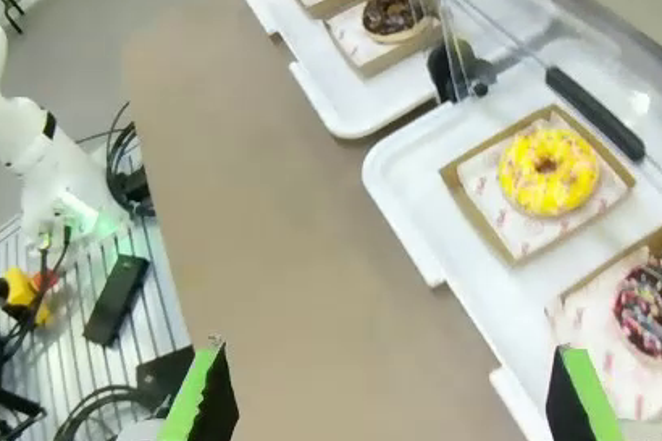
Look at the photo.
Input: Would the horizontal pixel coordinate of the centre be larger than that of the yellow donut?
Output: No.
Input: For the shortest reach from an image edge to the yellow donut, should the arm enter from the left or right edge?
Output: Right.
